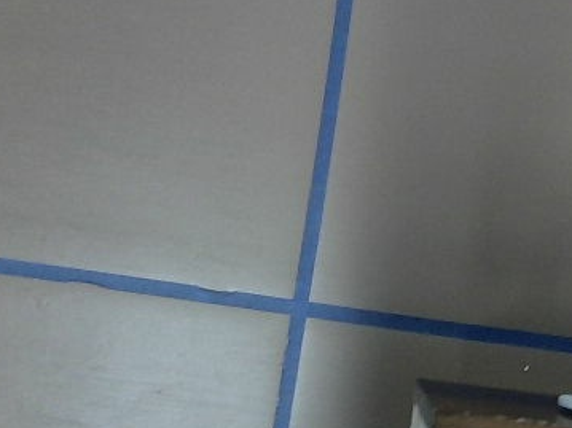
I want to know how far the surface at (48, 91) is from the camera.
0.478 meters.

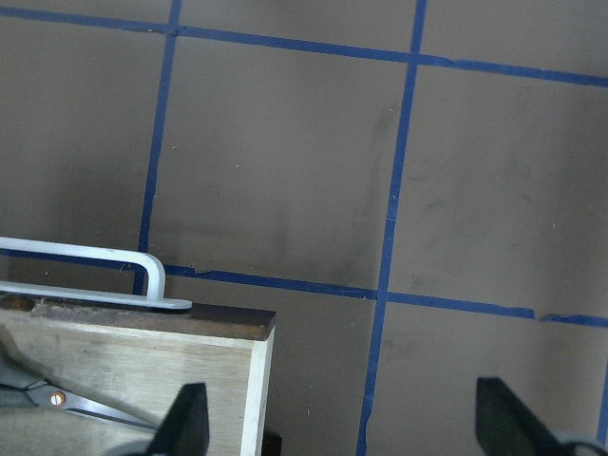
I want to know how far the surface at (322, 31) is from the camera.
0.439 meters.

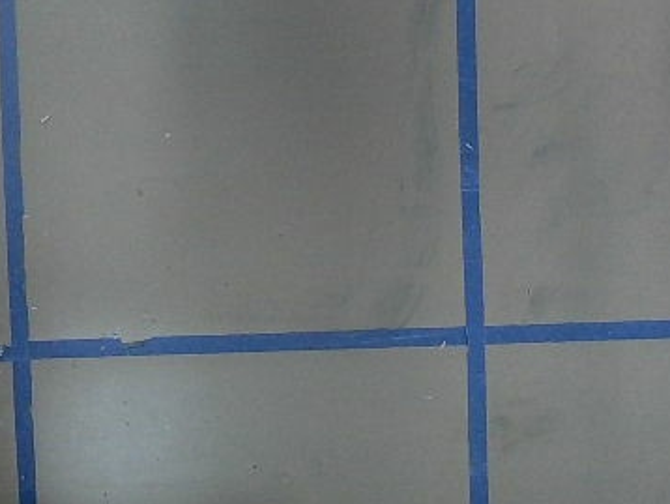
I want to know how far the surface at (307, 25) is from the camera.
0.467 meters.

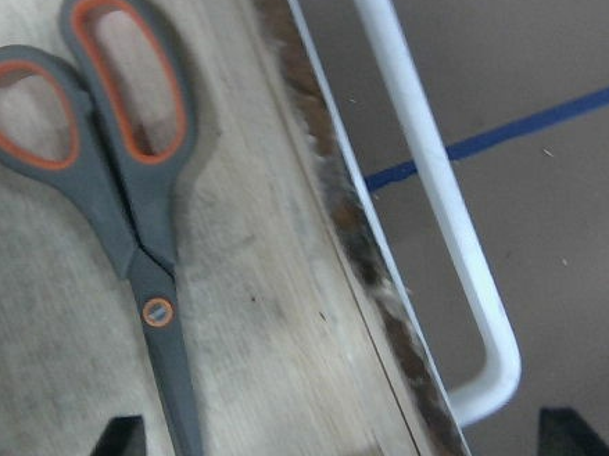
I want to know how far the surface at (494, 351) is from the camera.
0.227 meters.

